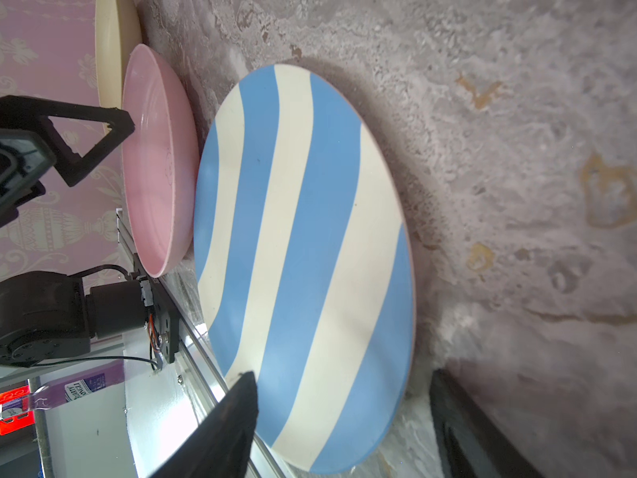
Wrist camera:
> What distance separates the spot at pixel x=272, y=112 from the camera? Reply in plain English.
It's about 0.144 metres away.
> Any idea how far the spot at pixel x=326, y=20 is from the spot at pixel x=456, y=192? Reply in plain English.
~0.096 metres
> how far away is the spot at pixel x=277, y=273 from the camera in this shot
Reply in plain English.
Somewhere near 0.158 metres.
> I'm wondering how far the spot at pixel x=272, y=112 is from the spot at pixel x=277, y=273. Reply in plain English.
It's about 0.083 metres.
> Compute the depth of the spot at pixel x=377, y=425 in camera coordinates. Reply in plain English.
It's about 0.105 metres away.
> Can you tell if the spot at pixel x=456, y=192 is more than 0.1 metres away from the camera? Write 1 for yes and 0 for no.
0
